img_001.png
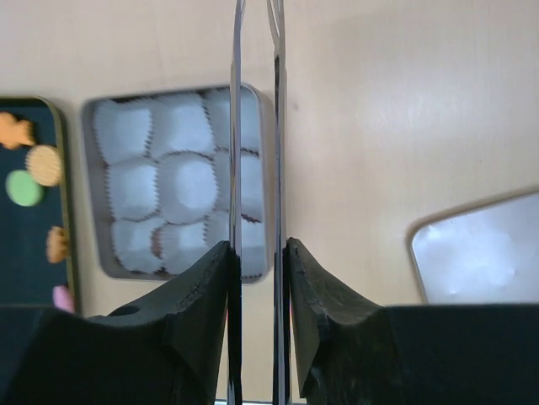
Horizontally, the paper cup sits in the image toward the left.
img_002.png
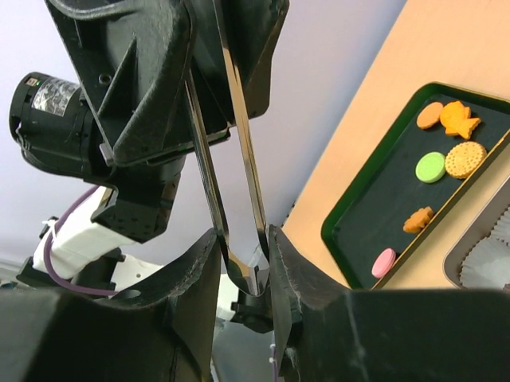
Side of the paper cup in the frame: right.
